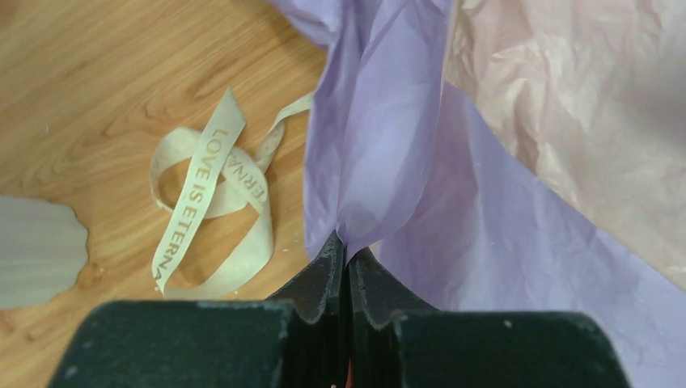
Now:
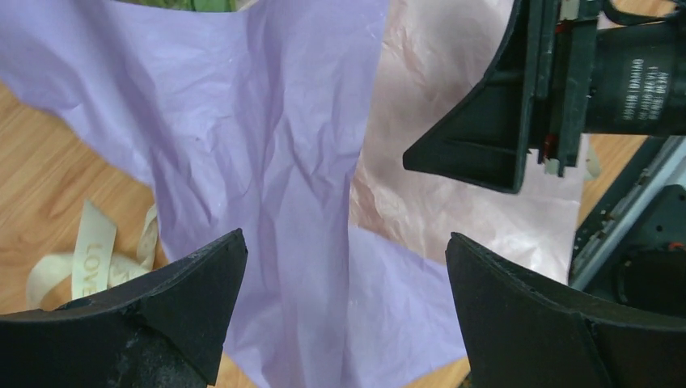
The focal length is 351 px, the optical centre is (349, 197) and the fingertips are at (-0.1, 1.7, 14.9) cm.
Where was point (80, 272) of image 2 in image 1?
[201, 151]
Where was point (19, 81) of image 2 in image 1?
out of view
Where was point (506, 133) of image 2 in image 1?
out of view
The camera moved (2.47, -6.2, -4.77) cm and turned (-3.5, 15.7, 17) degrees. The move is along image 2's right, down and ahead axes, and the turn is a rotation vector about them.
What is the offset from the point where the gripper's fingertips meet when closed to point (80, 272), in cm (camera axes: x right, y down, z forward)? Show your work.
Same point in image 1: (201, 151)
Lens distortion: small
Corrected for the turn = (201, 151) rotated by (3.5, -15.7, -17) degrees = (56, 189)
Shift in y = 189 - 272 = -83 px
Pixels from centre = 189 - 197 = -8 px
Depth = (focal length * move down - pixels from centre * move ahead) / shift = (351 * (-6.2) - (-8) * (-4.77)) / (-83) = (-2176.2 - 38.16) / (-83) = -2214.36 / (-83) = 26.7 cm
Right of the camera ~ -20.8 cm
Down from the camera ~ 5.8 cm
Offset = (right, down, depth) - fingertips = (-20.8, 5.8, 26.7) - (-0.1, 1.7, 14.9) = (-20.7, 4.1, 11.8) cm
Is that point where the fingertips would close? no
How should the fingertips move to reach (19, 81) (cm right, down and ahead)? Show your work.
Same point in image 1: out of view, so can't triangulate
Depth ~ 22.7 cm
Right of the camera ~ -21.6 cm
Down from the camera ~ -7.6 cm
Offset = (right, down, depth) - fingertips = (-21.6, -7.6, 22.7) - (-0.1, 1.7, 14.9) = (-21.5, -9.3, 7.8) cm
Is that point where the fingertips would close? no
